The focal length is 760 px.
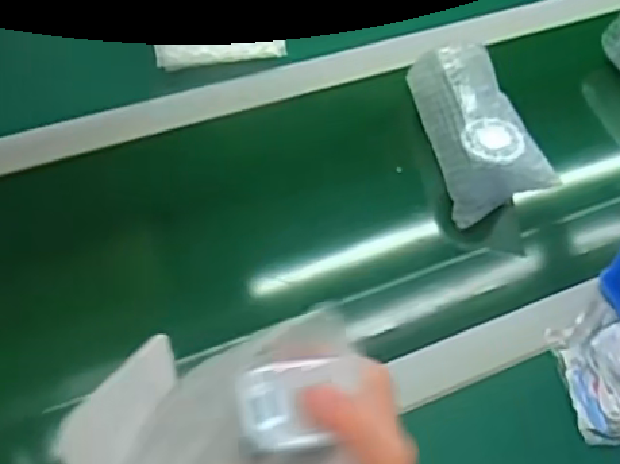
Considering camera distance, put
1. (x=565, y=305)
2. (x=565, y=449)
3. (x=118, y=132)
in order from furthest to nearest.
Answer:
(x=118, y=132), (x=565, y=305), (x=565, y=449)

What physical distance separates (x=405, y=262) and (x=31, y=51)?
43.7cm

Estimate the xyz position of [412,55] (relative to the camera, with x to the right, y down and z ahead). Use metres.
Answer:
(0.103, -0.176, 0.754)

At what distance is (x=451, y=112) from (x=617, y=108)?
9.92 inches

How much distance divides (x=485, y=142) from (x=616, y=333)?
197 millimetres

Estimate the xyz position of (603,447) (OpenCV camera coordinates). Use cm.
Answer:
(22.0, 16.2, 56.1)

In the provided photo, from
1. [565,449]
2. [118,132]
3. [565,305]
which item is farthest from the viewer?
[118,132]

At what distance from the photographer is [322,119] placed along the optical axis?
0.777 m

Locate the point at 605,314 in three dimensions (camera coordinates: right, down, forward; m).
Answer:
(0.239, 0.067, 0.604)

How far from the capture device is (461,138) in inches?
26.28

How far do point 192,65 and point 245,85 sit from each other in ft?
0.183

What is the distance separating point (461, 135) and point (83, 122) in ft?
1.182

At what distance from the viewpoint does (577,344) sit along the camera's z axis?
597mm

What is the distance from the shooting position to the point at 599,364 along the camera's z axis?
58.8cm

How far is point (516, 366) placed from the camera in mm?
617

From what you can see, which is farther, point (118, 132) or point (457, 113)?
point (118, 132)

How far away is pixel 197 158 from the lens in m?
0.781

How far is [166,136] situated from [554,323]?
0.413 m

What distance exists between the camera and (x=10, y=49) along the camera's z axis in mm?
743

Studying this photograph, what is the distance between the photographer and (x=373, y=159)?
30.70 inches

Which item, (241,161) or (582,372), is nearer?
(582,372)

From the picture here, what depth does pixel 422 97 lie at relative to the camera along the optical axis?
29.19 inches
